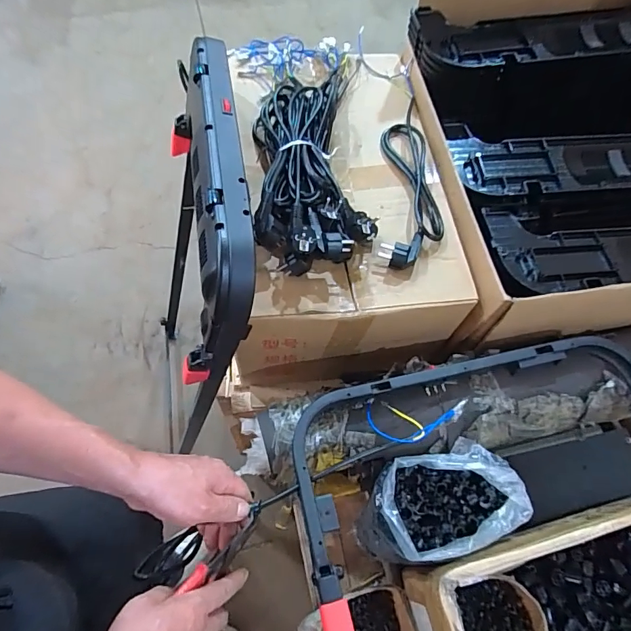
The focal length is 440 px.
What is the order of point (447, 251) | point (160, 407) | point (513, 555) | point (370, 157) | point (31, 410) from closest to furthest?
point (31, 410) → point (513, 555) → point (447, 251) → point (370, 157) → point (160, 407)

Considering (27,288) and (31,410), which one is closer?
(31,410)

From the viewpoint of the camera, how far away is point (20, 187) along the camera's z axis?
6.101ft

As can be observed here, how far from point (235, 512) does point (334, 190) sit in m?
0.428

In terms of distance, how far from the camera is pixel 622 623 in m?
0.613

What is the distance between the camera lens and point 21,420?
396 millimetres

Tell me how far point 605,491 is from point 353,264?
60.8 centimetres

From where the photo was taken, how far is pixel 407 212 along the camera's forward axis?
2.188ft

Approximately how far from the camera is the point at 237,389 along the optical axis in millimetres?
795

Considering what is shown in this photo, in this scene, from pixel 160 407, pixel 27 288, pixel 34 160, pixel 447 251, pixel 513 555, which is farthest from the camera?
pixel 34 160

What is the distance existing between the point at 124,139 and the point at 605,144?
1.942 m

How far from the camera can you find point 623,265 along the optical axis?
67.2 centimetres

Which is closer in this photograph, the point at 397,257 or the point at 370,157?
the point at 397,257

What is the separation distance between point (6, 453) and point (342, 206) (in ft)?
1.542

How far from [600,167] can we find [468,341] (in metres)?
0.396

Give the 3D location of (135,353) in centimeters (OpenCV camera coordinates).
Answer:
(-61.4, 13.1, 149.9)

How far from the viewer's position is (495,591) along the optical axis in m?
0.621

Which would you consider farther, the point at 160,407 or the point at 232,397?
the point at 160,407

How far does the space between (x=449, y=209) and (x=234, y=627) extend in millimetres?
1182

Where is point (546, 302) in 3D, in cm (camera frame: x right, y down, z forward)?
(30.5, -1.7, 57.9)

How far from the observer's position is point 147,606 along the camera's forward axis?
16.20 inches

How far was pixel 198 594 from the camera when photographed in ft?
1.448

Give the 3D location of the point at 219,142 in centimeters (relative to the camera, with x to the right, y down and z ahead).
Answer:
(-12.2, -22.1, 56.0)
